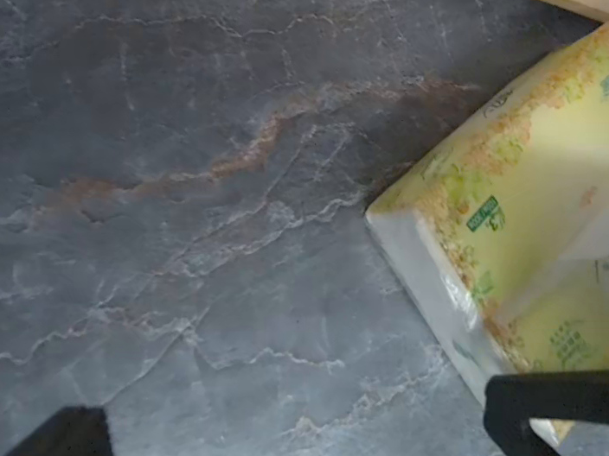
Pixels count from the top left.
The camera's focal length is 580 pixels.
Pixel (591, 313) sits 211 millimeters from the camera.
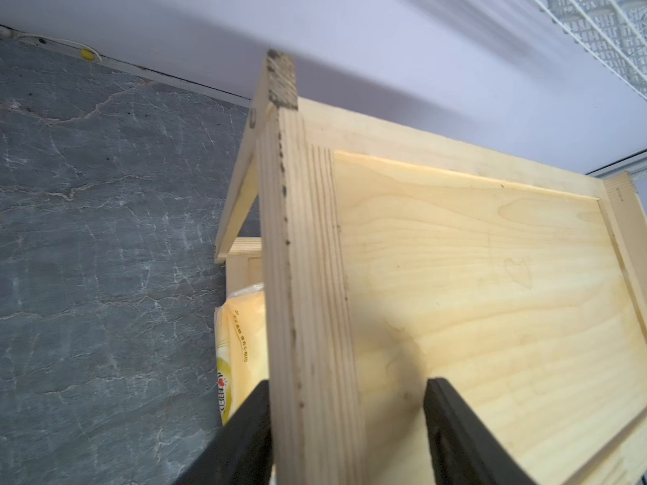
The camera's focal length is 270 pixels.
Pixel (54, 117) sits 261 millimeters from the camera.
